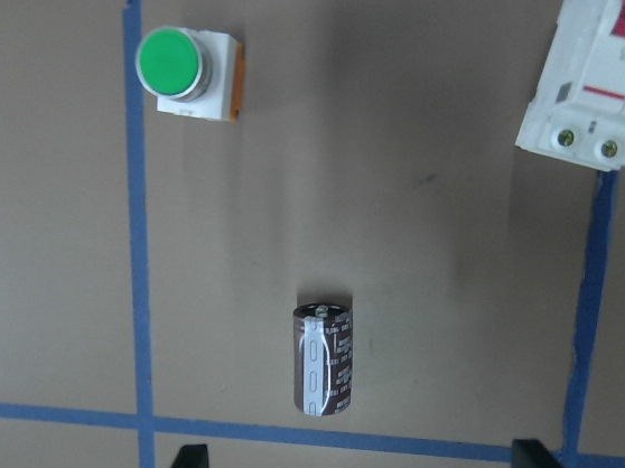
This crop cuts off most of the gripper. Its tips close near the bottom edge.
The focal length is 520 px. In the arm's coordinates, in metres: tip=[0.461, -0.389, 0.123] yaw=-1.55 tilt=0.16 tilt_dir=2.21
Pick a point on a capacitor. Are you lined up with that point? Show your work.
Capacitor: at (320, 325)
Going straight down, the gripper lands at: (368, 332)
Offset right in the picture ≈ -0.023 m
Offset up in the picture ≈ 0.012 m
Picture right, in the arm's axes = (cos(yaw), sin(yaw)) = (cos(-1.55), sin(-1.55)) = (0.021, -1.000)
Picture up, in the arm's axes = (-sin(yaw), cos(yaw)) = (1.000, 0.021)
Move = offset right × picture right + offset up × picture up = -0.023 × (0.021, -1.000) + 0.012 × (1.000, 0.021) = (0.012, 0.023) m
Goal = tip + move = (0.461, -0.389) + (0.012, 0.023) = (0.473, -0.366) m
Distance to move = √(0.012² + 0.023²) = 0.026 m
Lined up (within 0.02 m)? 0.026 ≥ 0.02, so no
